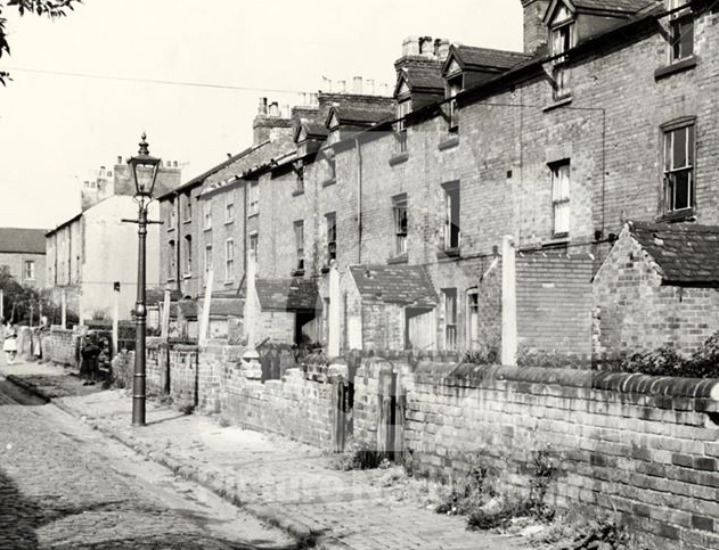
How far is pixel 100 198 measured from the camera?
210 feet

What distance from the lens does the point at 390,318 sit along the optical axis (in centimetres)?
2679

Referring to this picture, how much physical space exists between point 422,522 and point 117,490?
4233 mm

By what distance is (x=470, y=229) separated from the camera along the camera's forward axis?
1019 inches

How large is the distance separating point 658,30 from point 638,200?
3.26m

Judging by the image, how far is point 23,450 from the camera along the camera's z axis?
15808 millimetres

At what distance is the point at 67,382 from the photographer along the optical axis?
31210 millimetres

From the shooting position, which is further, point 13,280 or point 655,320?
point 13,280

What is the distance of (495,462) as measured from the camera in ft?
33.0

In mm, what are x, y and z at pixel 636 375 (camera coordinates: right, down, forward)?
(2207, 798, 8095)

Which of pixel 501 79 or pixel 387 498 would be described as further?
pixel 501 79

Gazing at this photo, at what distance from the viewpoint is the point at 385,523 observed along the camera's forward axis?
978 centimetres

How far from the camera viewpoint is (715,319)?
14.6 m

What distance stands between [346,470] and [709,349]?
4647mm

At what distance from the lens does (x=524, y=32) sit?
26.7 meters

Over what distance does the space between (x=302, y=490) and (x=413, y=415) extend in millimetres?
1551

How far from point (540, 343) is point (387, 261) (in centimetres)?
1078

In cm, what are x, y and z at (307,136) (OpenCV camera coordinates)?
(-177, -472, 3531)

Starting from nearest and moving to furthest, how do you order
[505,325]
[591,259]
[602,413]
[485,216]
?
[602,413] → [505,325] → [591,259] → [485,216]

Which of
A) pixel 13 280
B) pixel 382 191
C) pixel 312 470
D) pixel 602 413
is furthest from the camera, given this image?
pixel 13 280

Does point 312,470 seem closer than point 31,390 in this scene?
Yes

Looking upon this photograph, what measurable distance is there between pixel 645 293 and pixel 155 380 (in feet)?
46.4

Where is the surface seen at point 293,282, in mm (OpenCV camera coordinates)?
(-2238, 278, 35031)
